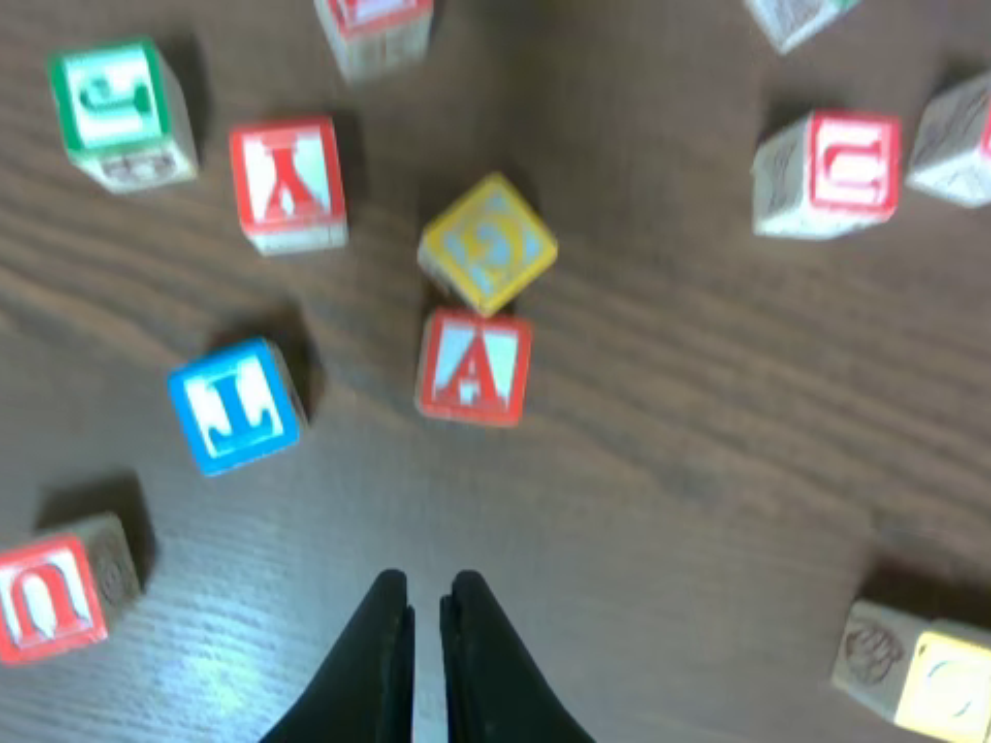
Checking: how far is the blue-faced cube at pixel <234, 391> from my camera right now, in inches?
7.5 in
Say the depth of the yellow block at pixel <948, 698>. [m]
0.207 m
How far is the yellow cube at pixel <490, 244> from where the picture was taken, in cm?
19.7 cm
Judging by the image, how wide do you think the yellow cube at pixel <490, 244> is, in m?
0.033 m
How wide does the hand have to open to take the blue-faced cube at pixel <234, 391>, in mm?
33 mm
